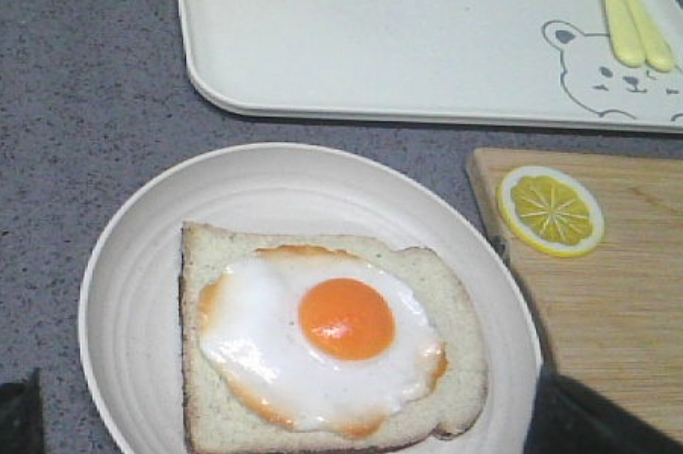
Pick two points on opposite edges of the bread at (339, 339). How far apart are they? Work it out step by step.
Physical size ≈ 13.3 cm
Edge pixels: (184, 344), (481, 335)
Size in pixels = √((481 − 184)² + (344 − 335)²) = 297 px
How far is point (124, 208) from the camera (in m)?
0.319
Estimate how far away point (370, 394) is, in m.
0.302
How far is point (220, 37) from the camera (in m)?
0.438
